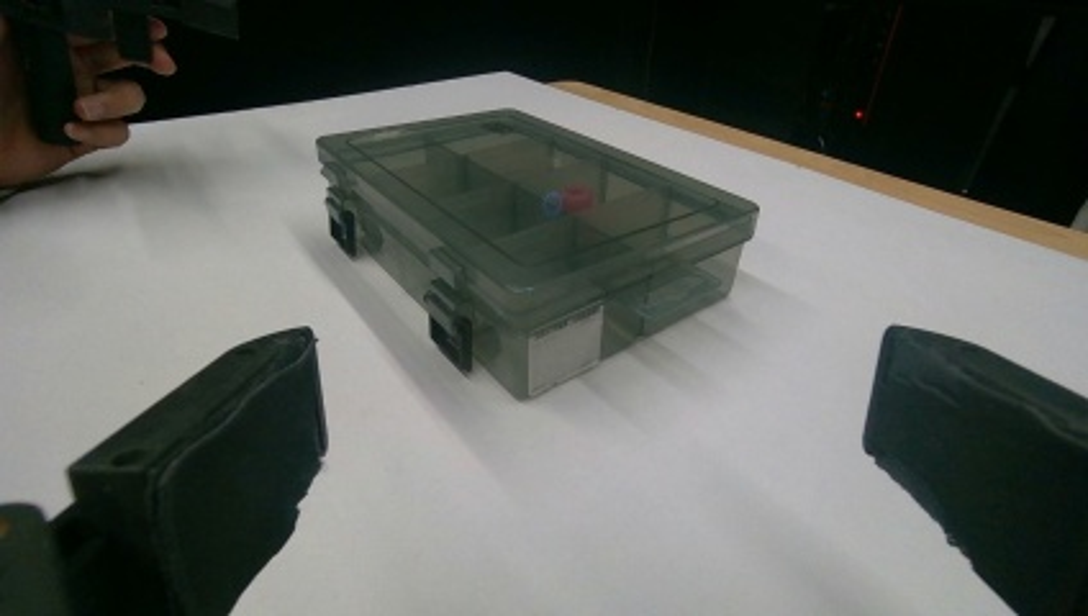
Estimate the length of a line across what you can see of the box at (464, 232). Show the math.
Real span ≈ 19.1 cm
Edge pixels: (328, 180), (682, 317)
Span in the image = √((682 - 328)² + (317 - 180)²) = 380 px
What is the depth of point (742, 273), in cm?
28.9
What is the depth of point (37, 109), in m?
0.341
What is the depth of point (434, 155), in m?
0.321
